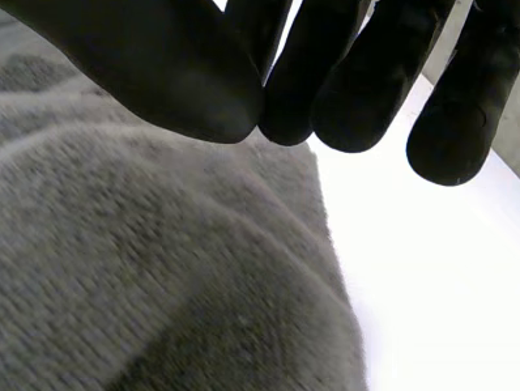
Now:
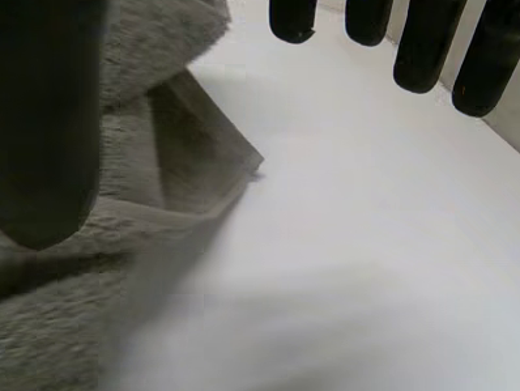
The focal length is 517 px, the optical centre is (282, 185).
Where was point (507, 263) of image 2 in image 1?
[405, 158]
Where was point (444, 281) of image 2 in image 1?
[347, 159]
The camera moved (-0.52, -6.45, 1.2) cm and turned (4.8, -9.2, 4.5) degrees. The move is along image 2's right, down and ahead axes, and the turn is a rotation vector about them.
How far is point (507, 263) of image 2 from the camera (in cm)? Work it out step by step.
Same point in image 1: (405, 158)
Lens distortion: small
Without the rotation = (405, 158) rotated by (-4.8, 9.2, -4.5) degrees = (496, 188)
Shift in y = 188 - 263 = -75 px
Pixels from centre = 188 - 185 = 3 px
Depth = (focal length * move down - pixels from centre * move ahead) / shift = (517 * (-6.45) - 3 * 1.2) / (-75) = (-3334.65 - 3.6) / (-75) = -3338.25 / (-75) = 44.5 cm
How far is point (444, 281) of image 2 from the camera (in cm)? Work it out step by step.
Same point in image 1: (347, 159)
Lens distortion: small
Without the rotation = (347, 159) rotated by (-4.8, 9.2, -4.5) degrees = (433, 194)
Shift in y = 194 - 281 = -87 px
Pixels from centre = 194 - 185 = 9 px
Depth = (focal length * move down - pixels from centre * move ahead) / shift = (517 * (-6.45) - 9 * 1.2) / (-87) = (-3334.65 - 10.8) / (-87) = -3345.45 / (-87) = 38.5 cm
